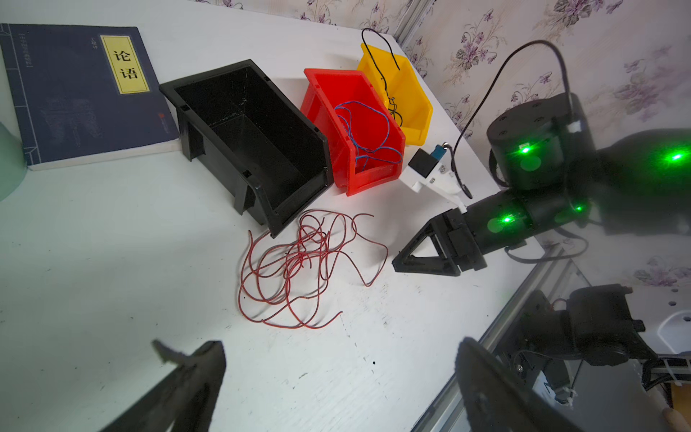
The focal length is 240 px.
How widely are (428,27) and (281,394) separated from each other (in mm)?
920

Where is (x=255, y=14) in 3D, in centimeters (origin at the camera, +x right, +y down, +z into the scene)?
(-17.4, -37.8, 49.3)

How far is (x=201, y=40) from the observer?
15.68 inches

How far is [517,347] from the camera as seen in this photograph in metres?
0.399

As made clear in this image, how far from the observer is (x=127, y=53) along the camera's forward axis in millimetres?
317

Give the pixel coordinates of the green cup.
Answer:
(9, 160)

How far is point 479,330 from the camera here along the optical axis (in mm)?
393

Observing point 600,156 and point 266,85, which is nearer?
point 600,156

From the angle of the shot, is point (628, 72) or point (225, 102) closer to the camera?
point (225, 102)

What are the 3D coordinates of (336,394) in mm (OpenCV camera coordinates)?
(-5, 186, 266)

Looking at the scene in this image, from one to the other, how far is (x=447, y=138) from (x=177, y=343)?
2.115 feet

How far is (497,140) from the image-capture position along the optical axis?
227 mm

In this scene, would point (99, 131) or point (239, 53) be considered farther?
point (239, 53)

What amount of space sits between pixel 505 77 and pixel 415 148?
347mm

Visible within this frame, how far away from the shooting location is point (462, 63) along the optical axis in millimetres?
700

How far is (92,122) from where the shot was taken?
266 millimetres

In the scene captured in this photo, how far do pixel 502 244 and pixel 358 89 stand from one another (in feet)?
1.053

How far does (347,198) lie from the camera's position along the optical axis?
1.278ft
